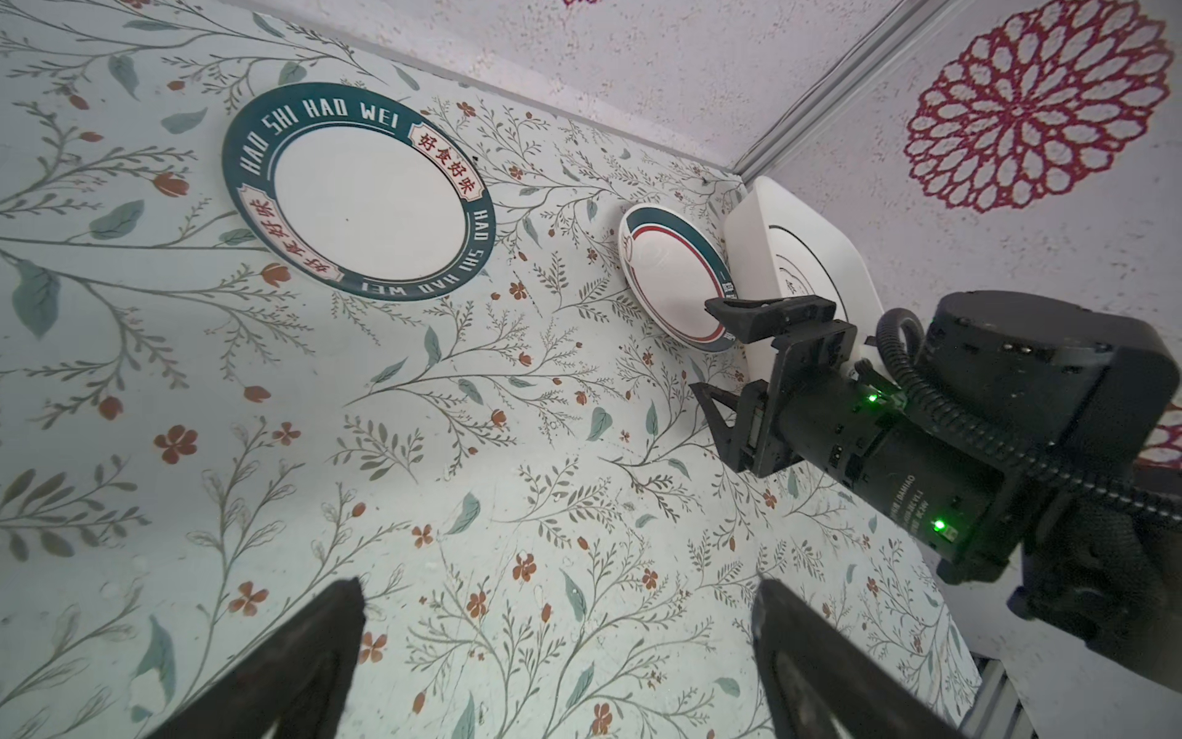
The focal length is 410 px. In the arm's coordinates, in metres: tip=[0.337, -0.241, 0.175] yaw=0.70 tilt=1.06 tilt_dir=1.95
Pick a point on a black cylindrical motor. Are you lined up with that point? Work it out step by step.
Black cylindrical motor: at (895, 467)
Going straight down, the gripper lands at: (410, 604)
Offset right in the picture ≈ 0.193 m
Offset up in the picture ≈ 0.056 m
Picture right, in the arm's axes = (cos(yaw), sin(yaw)) = (cos(0.70), sin(0.70)) = (0.765, 0.644)
Picture up, in the arm's axes = (-sin(yaw), cos(yaw)) = (-0.644, 0.765)
Move = offset right · picture right + offset up · picture up = 0.193 · (0.765, 0.644) + 0.056 · (-0.644, 0.765) = (0.112, 0.167) m
Goal = tip + move = (0.337, -0.241) + (0.112, 0.167) = (0.449, -0.074) m
Length of the move = √(0.112² + 0.167²) = 0.201 m
Lined up (within 0.02 m)? 0.201 ≥ 0.02, so no
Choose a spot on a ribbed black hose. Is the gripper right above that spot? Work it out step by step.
Ribbed black hose: at (960, 422)
Going straight down, the gripper lands at: (410, 604)
Offset right in the picture ≈ 0.172 m
Offset up in the picture ≈ 0.062 m
Picture right, in the arm's axes = (cos(yaw), sin(yaw)) = (cos(0.70), sin(0.70)) = (0.765, 0.644)
Picture up, in the arm's axes = (-sin(yaw), cos(yaw)) = (-0.644, 0.765)
Move = offset right · picture right + offset up · picture up = 0.172 · (0.765, 0.644) + 0.062 · (-0.644, 0.765) = (0.092, 0.158) m
Goal = tip + move = (0.337, -0.241) + (0.092, 0.158) = (0.429, -0.083) m
Length of the move = √(0.092² + 0.158²) = 0.183 m
Lined up (within 0.02 m)? 0.183 ≥ 0.02, so no
